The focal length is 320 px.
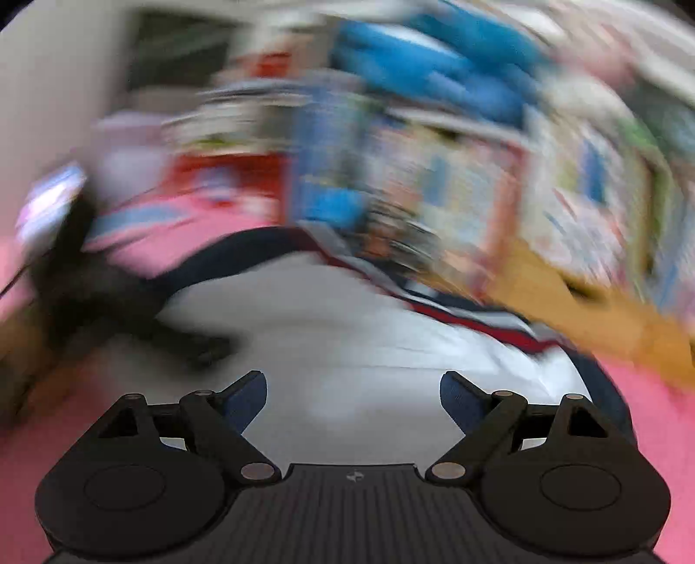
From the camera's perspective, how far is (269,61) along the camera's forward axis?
0.49m

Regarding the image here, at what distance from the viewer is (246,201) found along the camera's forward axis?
1.779 feet

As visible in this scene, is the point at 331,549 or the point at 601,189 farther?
the point at 601,189

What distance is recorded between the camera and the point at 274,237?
312 mm

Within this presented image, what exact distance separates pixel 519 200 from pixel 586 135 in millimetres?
164

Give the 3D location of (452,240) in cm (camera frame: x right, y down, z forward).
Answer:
(14.5, -9.1, 46.9)

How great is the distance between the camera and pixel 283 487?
0.05 meters

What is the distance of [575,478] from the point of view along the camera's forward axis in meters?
0.04

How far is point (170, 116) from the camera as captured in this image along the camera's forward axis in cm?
56.7

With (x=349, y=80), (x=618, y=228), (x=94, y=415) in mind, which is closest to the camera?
(x=94, y=415)

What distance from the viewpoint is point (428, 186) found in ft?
1.51

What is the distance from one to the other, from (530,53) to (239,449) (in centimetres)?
52.8

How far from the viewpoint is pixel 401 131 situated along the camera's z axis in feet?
1.44

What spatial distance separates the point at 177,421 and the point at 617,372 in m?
0.45

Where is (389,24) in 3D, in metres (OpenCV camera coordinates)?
(0.060, -0.485, 0.415)

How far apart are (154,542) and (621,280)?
51.9 centimetres

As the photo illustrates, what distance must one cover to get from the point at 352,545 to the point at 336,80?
1.763ft

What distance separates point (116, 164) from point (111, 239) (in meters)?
0.27

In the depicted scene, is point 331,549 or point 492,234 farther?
point 492,234

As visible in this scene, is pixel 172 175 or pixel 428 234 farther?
pixel 172 175

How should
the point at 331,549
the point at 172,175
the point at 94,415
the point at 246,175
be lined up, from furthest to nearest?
1. the point at 172,175
2. the point at 246,175
3. the point at 94,415
4. the point at 331,549

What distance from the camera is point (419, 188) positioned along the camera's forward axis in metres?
0.47

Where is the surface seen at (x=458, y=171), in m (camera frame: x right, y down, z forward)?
(0.152, -0.191, 0.438)
